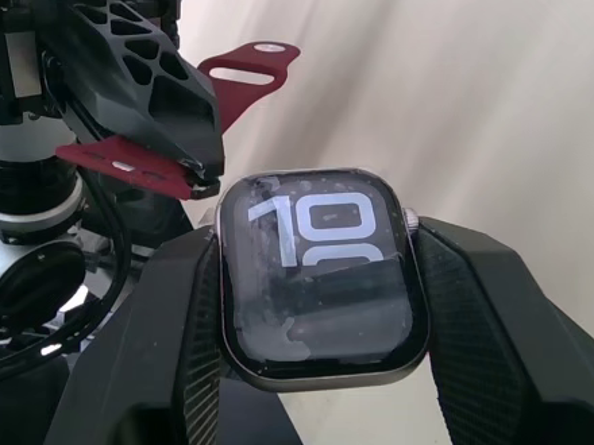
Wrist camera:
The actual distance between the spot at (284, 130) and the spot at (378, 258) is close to 213 mm.
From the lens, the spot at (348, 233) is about 94 mm away.
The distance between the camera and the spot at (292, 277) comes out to 91 mm.
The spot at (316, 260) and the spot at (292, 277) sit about 5 mm from each other.
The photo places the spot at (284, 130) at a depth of 297 mm.
